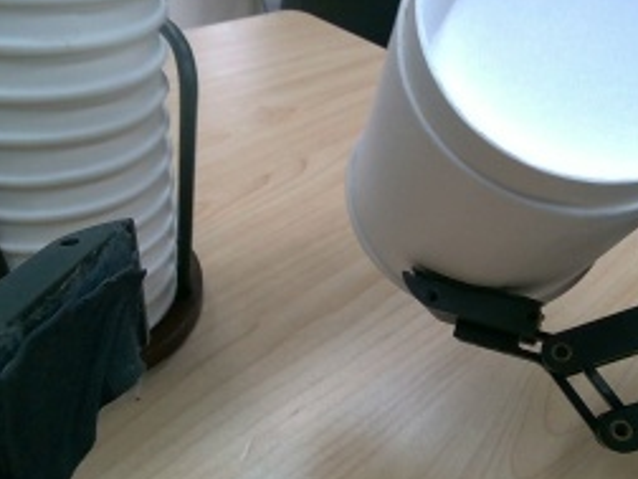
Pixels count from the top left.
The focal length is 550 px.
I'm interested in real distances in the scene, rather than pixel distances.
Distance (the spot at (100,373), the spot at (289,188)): 28.1 cm.
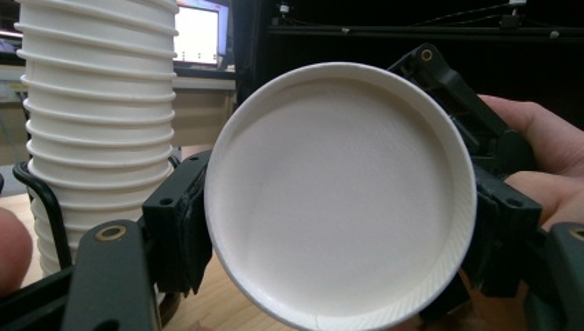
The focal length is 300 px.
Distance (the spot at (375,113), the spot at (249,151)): 3.9 cm.
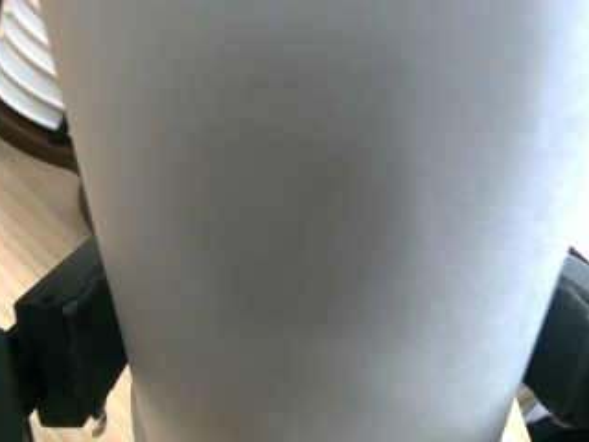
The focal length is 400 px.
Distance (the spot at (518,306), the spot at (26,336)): 7.4 cm.
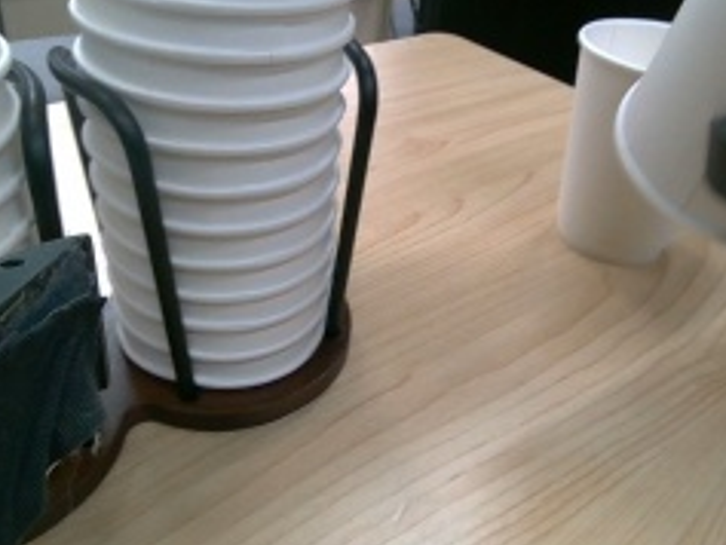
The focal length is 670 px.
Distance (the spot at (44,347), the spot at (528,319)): 26.7 cm.
